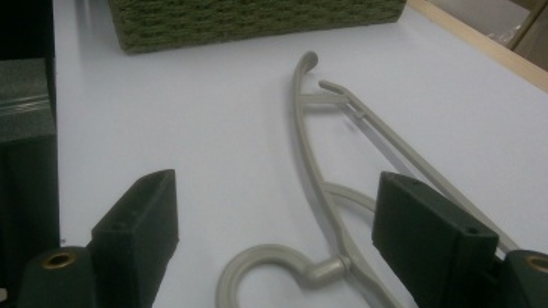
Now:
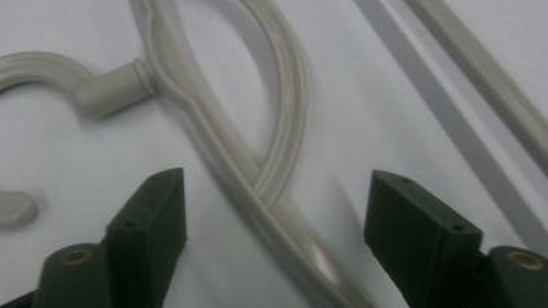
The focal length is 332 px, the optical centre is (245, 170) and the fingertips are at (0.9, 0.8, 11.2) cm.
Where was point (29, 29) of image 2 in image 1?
[260, 228]
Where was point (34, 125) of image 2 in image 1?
[274, 290]
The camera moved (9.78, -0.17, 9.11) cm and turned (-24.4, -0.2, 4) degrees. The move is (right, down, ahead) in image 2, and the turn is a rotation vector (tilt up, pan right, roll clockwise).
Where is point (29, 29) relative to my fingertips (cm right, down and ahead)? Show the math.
Same point in image 1: (260, 228)
Lens distortion: small
With the camera's turn undone = (260, 228) rotated by (24.4, 0.2, -4) degrees = (260, 83)
Shift in x = 260 − 29 = 231 px
Pixels from centre = 260 − 245 = 15 px
Depth = (focal length × move right − pixels from centre × move ahead) ÷ shift = (332 × 9.78 − 15 × 9.11) ÷ 231 = (3246.96 − 136.65) ÷ 231 = 3110.31 ÷ 231 = 13.5 cm
Right of the camera = (x − centre x) × depth ÷ focal length = (29 − 245) × 13.5 ÷ 332 = -8.8 cm
Down from the camera = (y − centre y) × depth ÷ focal length = (29 − 170) × 13.5 ÷ 332 = -5.7 cm
From the fingertips = (right, down, depth) − fingertips = (-8.8, -5.7, 13.5) − (0.9, 0.8, 11.2) = (-9.7, -6.5, 2.3) cm
Is that point where the fingertips would close? no
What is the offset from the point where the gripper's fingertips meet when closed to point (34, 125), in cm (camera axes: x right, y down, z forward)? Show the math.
Same point in image 1: (274, 290)
Lens distortion: small
With the camera's turn undone = (274, 290) rotated by (24.4, 0.2, -4) degrees = (277, 142)
Shift in x = 277 − 34 = 243 px
Pixels from centre = 277 − 245 = 32 px
Depth = (focal length × move right − pixels from centre × move ahead) ÷ shift = (332 × 9.78 − 32 × 9.11) ÷ 243 = (3246.96 − 291.52) ÷ 243 = 2955.44 ÷ 243 = 12.2 cm
Right of the camera = (x − centre x) × depth ÷ focal length = (34 − 245) × 12.2 ÷ 332 = -7.8 cm
Down from the camera = (y − centre y) × depth ÷ focal length = (125 − 170) × 12.2 ÷ 332 = -1.7 cm
From the fingertips = (right, down, depth) − fingertips = (-7.8, -1.7, 12.2) − (0.9, 0.8, 11.2) = (-8.7, -2.5, 1.0) cm
Is that point where the fingertips would close? no
